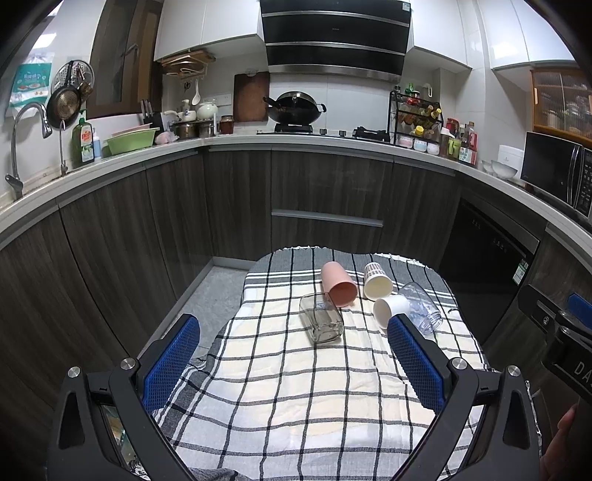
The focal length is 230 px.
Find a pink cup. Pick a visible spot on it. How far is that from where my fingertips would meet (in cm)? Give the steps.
Where the fingertips would meet: pixel (292, 310), depth ≈ 13.1 cm
Pink cup: pixel (338, 284), depth ≈ 51.6 cm
Forward = object depth - fingertip depth = 51.6 - 13.1 = 38.5 cm
Right of the fingertips ≈ 10.5 cm
Down from the fingertips ≈ 4.1 cm
Straight-line distance = √(forward² + right² + down²) = √(38.5² + 10.5² + 4.1²) = 40.1 cm
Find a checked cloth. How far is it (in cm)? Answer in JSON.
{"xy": [296, 377], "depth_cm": 35.5}
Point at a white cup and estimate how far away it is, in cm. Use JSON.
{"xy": [390, 308], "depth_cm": 42.5}
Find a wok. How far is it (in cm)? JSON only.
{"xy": [294, 107], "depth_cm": 103.4}
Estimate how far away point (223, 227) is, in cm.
129.5
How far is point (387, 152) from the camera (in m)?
0.929
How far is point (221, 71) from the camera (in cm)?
124.2
